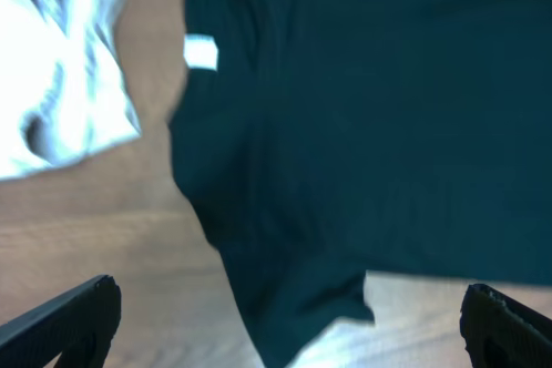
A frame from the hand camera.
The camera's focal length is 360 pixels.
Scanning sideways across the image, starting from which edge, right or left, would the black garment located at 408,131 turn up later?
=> left
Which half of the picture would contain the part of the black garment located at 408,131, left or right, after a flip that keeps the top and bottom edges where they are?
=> left
